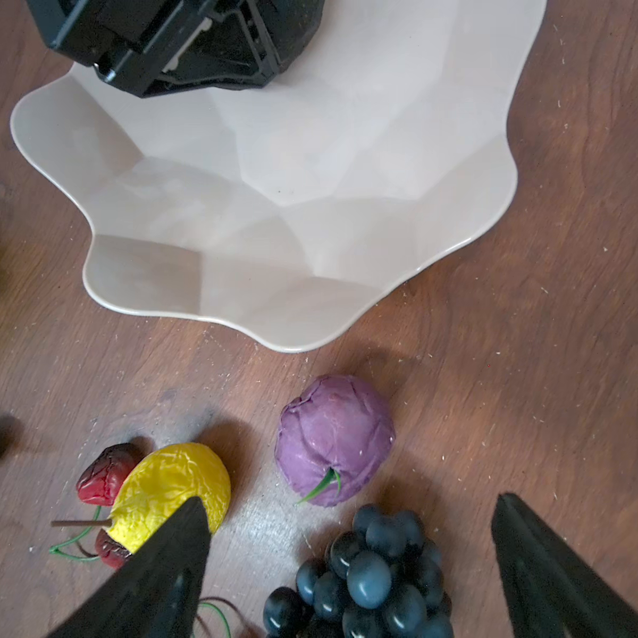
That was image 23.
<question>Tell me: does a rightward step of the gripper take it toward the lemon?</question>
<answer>No</answer>
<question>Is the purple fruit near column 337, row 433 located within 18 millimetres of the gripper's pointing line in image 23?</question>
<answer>No</answer>
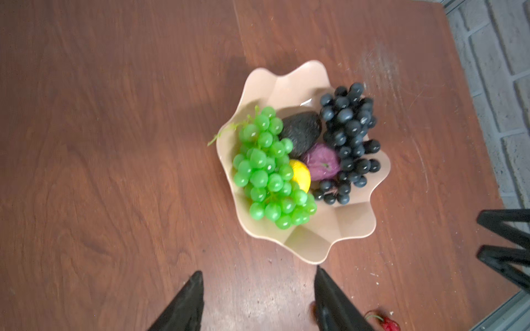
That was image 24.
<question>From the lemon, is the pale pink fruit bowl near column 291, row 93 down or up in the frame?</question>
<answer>up</answer>
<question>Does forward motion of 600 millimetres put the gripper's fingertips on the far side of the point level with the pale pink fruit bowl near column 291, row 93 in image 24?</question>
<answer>Yes</answer>
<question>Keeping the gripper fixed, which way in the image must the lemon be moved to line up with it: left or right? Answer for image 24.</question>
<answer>left</answer>
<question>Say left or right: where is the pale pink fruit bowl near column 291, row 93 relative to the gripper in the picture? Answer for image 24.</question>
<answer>right</answer>
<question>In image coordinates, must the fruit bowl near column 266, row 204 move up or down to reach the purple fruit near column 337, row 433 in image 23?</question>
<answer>down</answer>
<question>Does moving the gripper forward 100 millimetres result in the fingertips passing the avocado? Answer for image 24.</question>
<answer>No</answer>
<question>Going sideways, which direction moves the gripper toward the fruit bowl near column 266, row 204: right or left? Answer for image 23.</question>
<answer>left</answer>
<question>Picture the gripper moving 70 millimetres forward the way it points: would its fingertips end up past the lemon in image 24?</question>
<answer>No</answer>
